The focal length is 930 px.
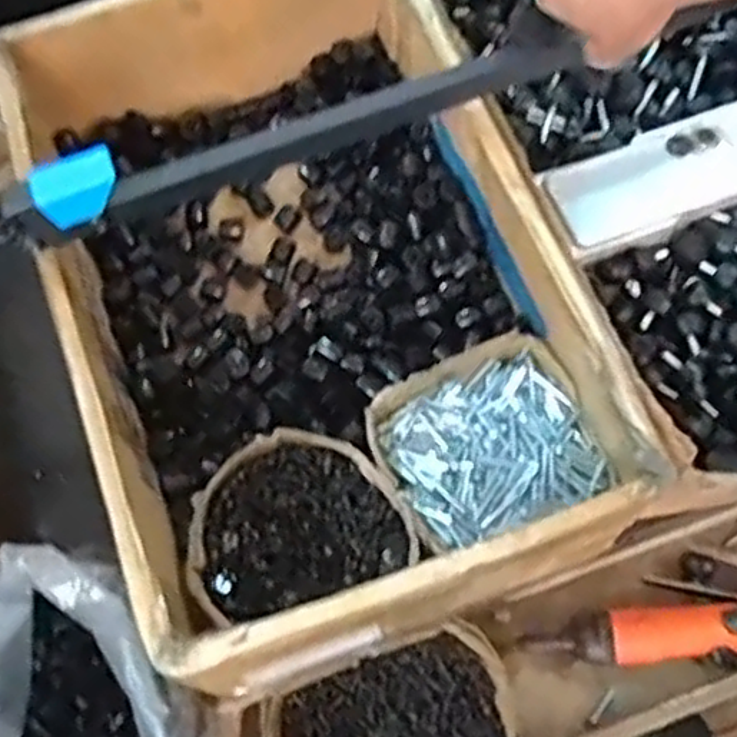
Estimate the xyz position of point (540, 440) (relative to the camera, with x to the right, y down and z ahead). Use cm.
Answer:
(12.7, 5.3, 69.3)

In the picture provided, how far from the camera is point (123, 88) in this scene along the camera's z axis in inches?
33.01

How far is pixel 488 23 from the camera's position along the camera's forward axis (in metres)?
0.846

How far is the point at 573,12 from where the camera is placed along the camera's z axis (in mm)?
568

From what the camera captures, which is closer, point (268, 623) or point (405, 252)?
point (268, 623)

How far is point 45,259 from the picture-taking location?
0.643m

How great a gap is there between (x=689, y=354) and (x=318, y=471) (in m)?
0.302

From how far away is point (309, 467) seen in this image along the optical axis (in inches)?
27.59

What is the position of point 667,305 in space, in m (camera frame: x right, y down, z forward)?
(0.238, -0.050, 0.749)

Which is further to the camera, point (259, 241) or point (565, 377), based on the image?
point (259, 241)

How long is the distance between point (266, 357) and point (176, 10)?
29.6 cm

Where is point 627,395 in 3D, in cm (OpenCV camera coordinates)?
(16.7, 1.8, 60.7)

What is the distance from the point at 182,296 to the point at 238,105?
19.5 cm

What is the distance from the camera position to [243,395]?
2.502 ft

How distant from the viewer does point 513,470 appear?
0.687m

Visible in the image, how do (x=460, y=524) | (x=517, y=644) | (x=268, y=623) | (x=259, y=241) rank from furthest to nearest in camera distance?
(x=259, y=241) → (x=517, y=644) → (x=460, y=524) → (x=268, y=623)

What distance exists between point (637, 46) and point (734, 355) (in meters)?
0.277

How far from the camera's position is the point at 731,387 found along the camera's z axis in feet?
2.395

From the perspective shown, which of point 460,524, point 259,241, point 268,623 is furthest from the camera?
point 259,241

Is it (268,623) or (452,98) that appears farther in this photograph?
(452,98)

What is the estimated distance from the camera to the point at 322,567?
67.6 centimetres

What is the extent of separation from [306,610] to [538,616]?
0.276 m

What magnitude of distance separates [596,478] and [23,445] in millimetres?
494
